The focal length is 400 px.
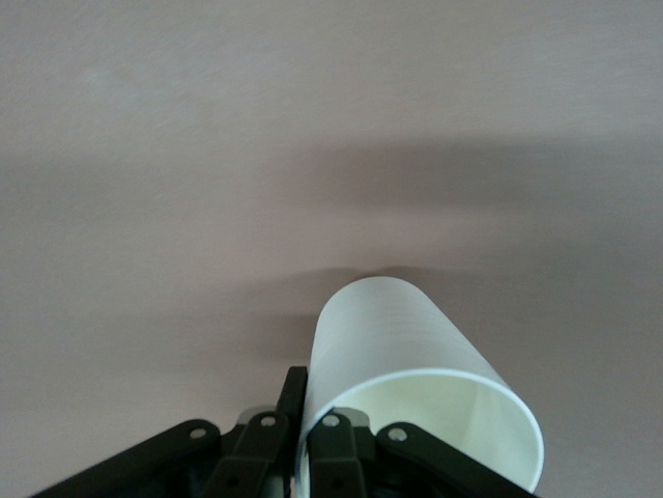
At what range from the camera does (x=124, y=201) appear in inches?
7.69

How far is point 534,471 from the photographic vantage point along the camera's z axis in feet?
0.395

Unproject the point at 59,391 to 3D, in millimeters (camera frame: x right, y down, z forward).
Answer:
(-157, 79, 227)

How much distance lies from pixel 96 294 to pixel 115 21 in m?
0.131

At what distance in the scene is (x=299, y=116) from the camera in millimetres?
183

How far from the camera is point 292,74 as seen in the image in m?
0.178

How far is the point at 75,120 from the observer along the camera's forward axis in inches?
7.26

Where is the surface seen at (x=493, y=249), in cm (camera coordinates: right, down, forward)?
(8.0, -0.2, 20.1)

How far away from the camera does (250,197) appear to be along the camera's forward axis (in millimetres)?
194

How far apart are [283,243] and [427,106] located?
0.093 meters

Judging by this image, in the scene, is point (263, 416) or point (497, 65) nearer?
point (263, 416)

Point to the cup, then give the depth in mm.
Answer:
(404,354), 115 mm

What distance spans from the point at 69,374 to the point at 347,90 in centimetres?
21.4

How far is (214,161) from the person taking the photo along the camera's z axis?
189 millimetres

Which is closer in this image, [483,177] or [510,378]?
[483,177]

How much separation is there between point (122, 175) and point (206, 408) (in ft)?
0.442

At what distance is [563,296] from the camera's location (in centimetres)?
20.8

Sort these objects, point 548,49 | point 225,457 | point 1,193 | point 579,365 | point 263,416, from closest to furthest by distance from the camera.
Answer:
point 225,457 → point 263,416 → point 548,49 → point 1,193 → point 579,365
